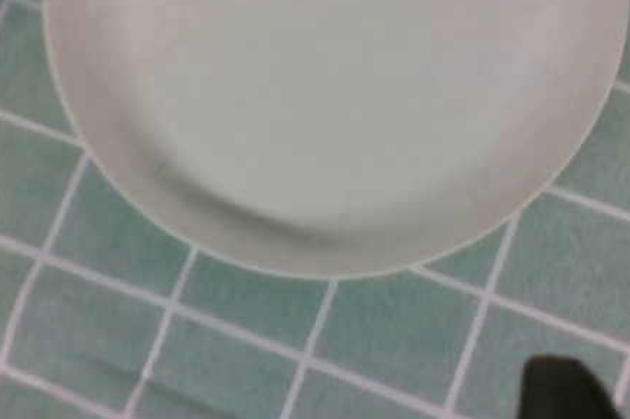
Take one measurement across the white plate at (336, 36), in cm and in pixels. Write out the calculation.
Real span ≈ 18.9 cm
Edges: (49, 48), (622, 48)
Span in pixels = 622 - 49 = 573 px
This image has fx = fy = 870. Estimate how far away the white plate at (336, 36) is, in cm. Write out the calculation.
Distance = focal length × real span / span in pixels = 870 × 18.9 / 573 = 28.7 cm
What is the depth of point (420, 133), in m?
0.300
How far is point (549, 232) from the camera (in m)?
0.296
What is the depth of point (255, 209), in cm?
30.0
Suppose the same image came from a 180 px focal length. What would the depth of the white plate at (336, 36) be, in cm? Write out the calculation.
Distance = focal length × real span / span in pixels = 180 × 18.9 / 573 = 5.9 cm
